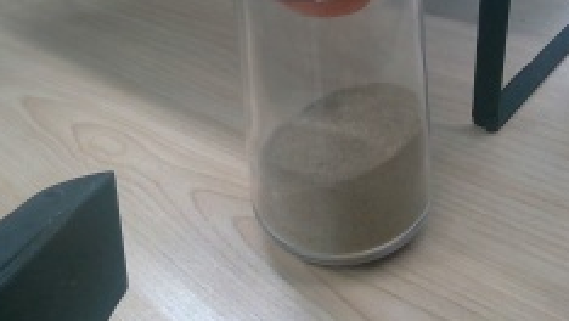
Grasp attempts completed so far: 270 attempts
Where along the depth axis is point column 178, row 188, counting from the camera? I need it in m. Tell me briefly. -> The depth is 0.221 m.
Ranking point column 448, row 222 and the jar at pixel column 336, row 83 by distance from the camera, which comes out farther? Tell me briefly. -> Point column 448, row 222 is the more distant one.
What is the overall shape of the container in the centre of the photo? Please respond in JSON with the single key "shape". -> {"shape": "roughly cylindrical"}
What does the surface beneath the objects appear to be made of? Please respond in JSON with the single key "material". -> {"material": "wood or a wood-effect laminate"}
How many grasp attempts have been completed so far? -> 270 attempts
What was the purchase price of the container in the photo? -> The photo cannot show this.
